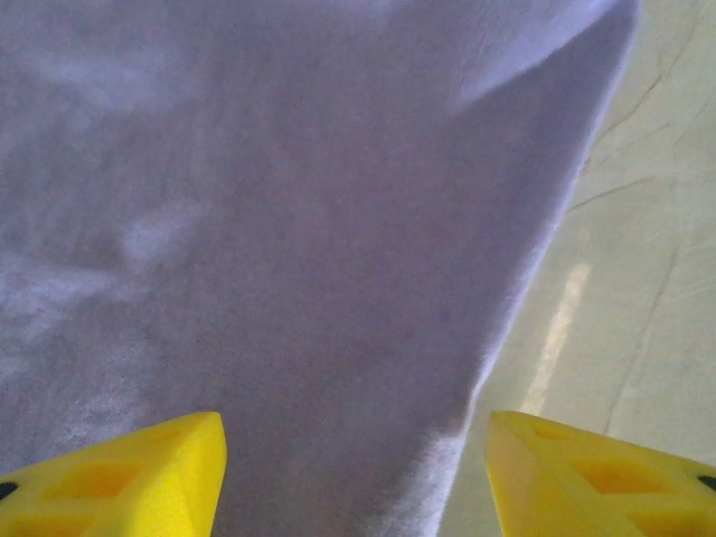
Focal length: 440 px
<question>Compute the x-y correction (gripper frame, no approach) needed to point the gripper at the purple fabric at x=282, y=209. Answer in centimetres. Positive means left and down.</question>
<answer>[+1.8, -3.7]</answer>
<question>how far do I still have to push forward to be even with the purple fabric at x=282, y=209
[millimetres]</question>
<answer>40</answer>
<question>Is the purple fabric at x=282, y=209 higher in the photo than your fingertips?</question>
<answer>yes</answer>
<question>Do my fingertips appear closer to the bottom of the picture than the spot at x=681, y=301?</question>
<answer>yes</answer>
